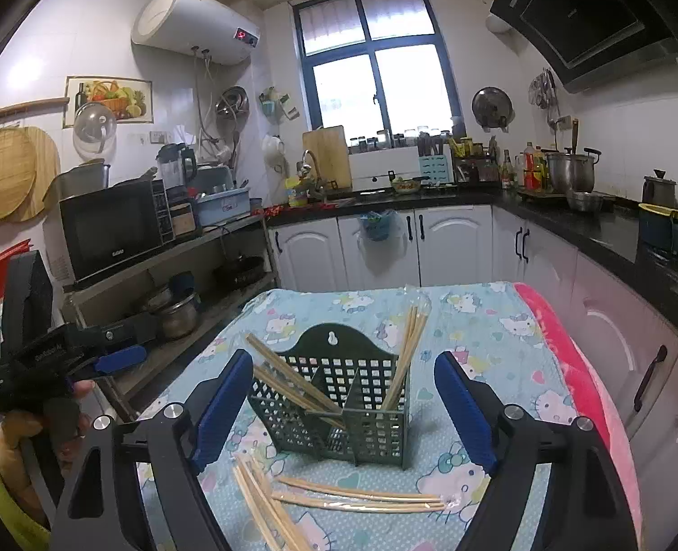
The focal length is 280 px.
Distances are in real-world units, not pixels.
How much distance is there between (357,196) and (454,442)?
1.687m

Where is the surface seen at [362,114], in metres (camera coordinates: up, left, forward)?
(1.227, -0.174, 1.858)

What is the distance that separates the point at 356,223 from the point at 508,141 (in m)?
1.247

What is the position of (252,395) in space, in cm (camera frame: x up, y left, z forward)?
(-13.8, 10.0, 28.7)

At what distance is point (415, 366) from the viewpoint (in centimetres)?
44.2

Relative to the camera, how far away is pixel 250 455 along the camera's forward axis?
310 mm

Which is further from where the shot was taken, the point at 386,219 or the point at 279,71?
the point at 279,71

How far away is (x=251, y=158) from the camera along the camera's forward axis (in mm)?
1746

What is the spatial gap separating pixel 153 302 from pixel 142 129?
37.51 inches

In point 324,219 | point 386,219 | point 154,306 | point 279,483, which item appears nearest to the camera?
point 279,483

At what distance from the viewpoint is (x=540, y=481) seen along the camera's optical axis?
181 mm

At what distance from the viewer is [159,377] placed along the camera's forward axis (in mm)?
848

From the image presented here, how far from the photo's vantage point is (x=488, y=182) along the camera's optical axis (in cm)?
153.1

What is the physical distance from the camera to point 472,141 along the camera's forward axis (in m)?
1.557

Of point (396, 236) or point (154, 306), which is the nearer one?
point (154, 306)

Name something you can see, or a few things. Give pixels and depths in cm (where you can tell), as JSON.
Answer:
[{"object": "Hello Kitty tablecloth", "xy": [490, 321], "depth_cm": 51.0}, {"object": "pink cloth", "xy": [571, 371], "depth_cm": 30.7}, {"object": "dark green slotted utensil holder", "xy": [341, 401]}, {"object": "microwave", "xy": [111, 225], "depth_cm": 67.8}]

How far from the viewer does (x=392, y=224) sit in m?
1.412

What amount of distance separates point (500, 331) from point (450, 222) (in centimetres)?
96.7
